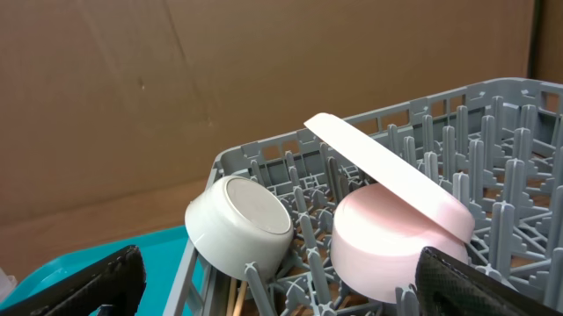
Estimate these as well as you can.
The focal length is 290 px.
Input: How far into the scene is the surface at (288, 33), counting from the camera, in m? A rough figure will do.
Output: ~0.53 m
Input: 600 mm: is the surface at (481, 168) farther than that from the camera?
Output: No
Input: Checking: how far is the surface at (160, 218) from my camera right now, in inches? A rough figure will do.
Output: ~21 in
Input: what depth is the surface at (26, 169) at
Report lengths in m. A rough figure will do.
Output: ~0.63 m
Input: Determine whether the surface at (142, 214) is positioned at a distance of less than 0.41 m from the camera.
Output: No
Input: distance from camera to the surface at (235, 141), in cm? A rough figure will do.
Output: ~62 cm
